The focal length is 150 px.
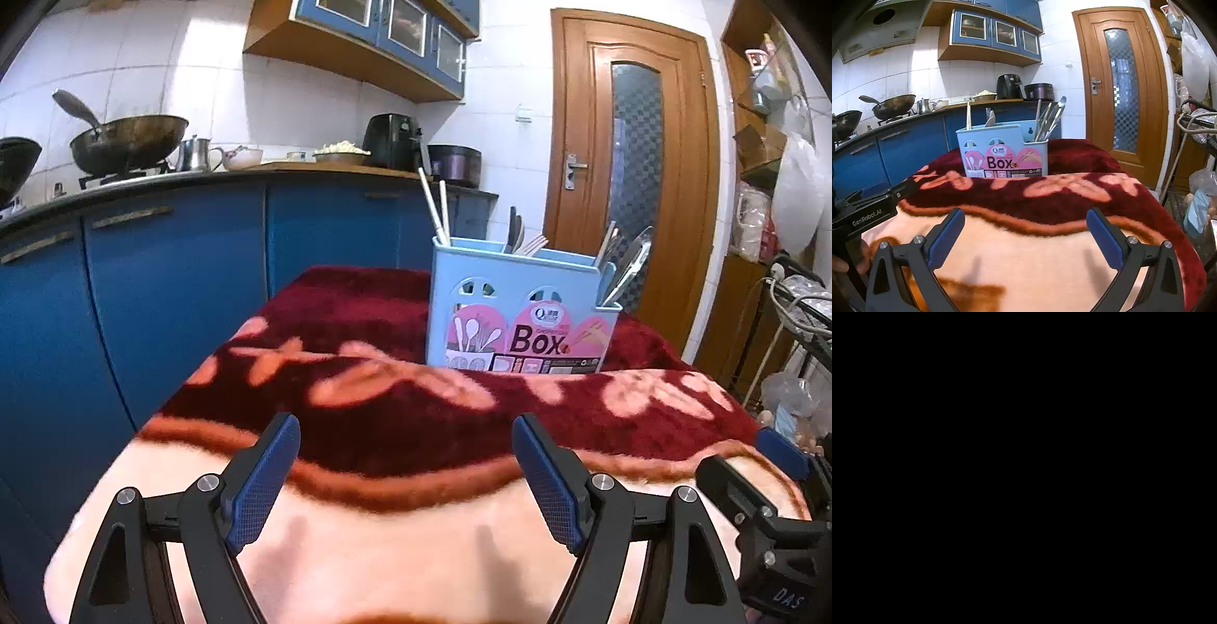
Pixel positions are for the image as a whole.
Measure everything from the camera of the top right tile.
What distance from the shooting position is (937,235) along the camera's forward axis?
69 millimetres

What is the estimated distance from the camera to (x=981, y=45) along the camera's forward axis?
0.848m

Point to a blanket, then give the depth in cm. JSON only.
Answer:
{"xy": [1024, 259], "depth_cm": 12.2}

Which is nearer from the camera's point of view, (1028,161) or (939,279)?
(939,279)

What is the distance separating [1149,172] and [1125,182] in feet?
4.390

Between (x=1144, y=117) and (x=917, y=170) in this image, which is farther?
(x=1144, y=117)

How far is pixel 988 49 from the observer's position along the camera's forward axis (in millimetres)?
916

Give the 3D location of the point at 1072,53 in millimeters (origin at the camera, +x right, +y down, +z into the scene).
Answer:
(506, -1194, 1156)

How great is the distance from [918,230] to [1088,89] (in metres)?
1.587

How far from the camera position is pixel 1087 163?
1.103ft

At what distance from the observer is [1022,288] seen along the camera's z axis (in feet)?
0.302

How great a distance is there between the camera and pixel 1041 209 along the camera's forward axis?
0.194m

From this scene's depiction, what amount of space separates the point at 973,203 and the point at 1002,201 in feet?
0.154

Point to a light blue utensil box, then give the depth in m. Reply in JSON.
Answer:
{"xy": [1004, 156], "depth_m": 0.283}

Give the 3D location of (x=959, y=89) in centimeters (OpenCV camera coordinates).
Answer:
(-59.3, -70.7, 111.9)

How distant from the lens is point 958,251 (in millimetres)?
130

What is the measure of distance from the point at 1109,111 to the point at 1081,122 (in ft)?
1.081

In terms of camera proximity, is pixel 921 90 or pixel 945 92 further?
pixel 945 92

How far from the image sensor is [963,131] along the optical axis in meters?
0.276
